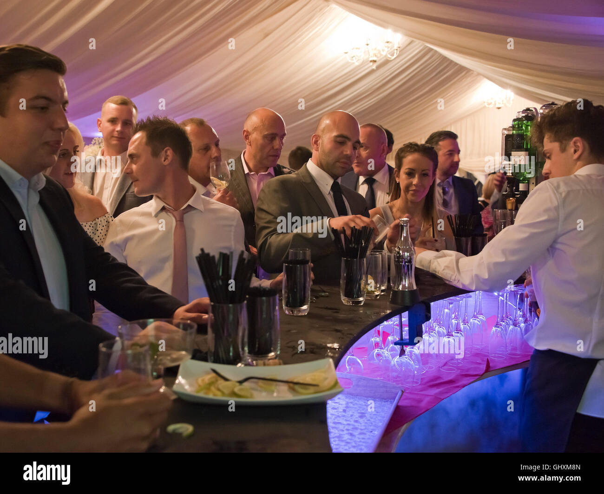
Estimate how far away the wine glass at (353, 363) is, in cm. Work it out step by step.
Edges: (354, 356), (354, 374)
Actual size ≈ 8.2 cm
Size in pixels = 374 - 356 = 18 px
Focal length ≈ 570 px
Distance from the camera = focal length · actual size / size in pixels = 570 · 8.2 / 18 = 259.7 cm
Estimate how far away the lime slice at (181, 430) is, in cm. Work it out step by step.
Edges: (167, 426), (193, 432)
Actual size ≈ 5.9 cm
Size in pixels = √((193 - 167)² + (432 - 426)²) = 27 px
Distance from the camera = focal length · actual size / size in pixels = 570 · 5.9 / 27 = 124.6 cm
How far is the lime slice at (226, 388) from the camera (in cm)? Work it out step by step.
Edges: (216, 385), (238, 385)
Actual size ≈ 5.4 cm
Size in pixels = 238 - 216 = 22 px
Distance from the camera = focal length · actual size / size in pixels = 570 · 5.4 / 22 = 139.9 cm
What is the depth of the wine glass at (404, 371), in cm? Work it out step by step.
Edges: (404, 354), (404, 387)
Actual size ≈ 15.3 cm
Size in pixels = 387 - 354 = 33 px
Distance from the camera = focal length · actual size / size in pixels = 570 · 15.3 / 33 = 264.3 cm
